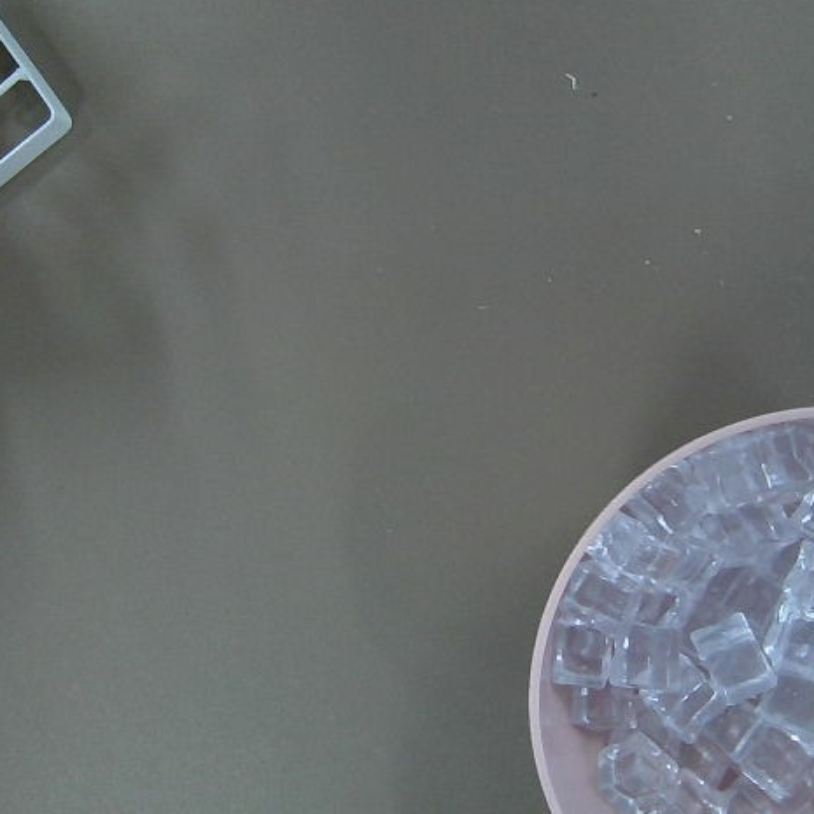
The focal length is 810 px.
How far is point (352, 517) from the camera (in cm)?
37.1
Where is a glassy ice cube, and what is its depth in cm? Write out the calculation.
Pixel: (734, 657)
Edges: (717, 624), (751, 695)
Apparent size = √((751 − 717)² + (695 − 624)²) = 79 px
True size ≈ 2.9 cm
Distance = focal length × true size ÷ apparent size = 810 × 2.9 ÷ 79 = 29.7 cm
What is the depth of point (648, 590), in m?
0.298
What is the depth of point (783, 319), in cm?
35.4
